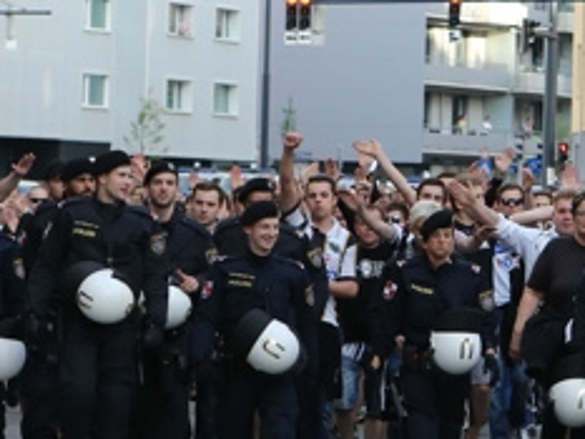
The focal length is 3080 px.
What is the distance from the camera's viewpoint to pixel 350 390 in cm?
1822

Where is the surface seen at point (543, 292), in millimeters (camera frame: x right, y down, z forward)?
(1272, 370, 15618)

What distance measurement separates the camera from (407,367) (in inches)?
594

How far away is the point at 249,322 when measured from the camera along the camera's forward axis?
47.8ft

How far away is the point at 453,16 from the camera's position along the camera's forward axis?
50.6m

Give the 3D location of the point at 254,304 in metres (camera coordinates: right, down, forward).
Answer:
(-0.18, 0.42, 15.11)

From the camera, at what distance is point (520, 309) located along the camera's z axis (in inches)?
617

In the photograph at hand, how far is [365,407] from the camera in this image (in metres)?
17.6

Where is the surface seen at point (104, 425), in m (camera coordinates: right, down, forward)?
(-0.91, 1.00, 15.16)

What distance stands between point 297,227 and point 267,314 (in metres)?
2.91

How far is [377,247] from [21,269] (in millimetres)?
2648

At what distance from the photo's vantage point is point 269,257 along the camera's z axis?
15.2 meters

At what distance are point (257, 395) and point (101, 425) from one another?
92 cm

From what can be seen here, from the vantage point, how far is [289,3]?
47.8 meters

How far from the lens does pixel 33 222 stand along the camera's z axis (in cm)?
1594
